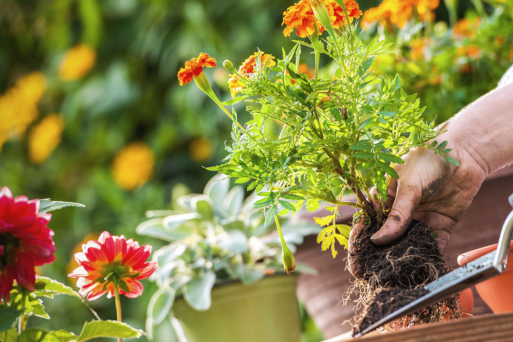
### Next: the garden trowel located at (482, 264) or the green plant pot located at (239, 324), which is closer to the camera?
the garden trowel

### Next: the clump of soil located at (397, 277) or the point at (234, 204), which is closer to the camera?
the clump of soil located at (397, 277)

### Next: the point at (264, 73) or the point at (250, 224), which is closer to the camera?
the point at (264, 73)

### I'd like the distance from the camera to the point at (340, 134). Give it in mm.
776mm

### Give an estimate of the distance between the green plant pot located at (239, 324) and the clump of soil located at (397, 277). Give it in mm.
472mm

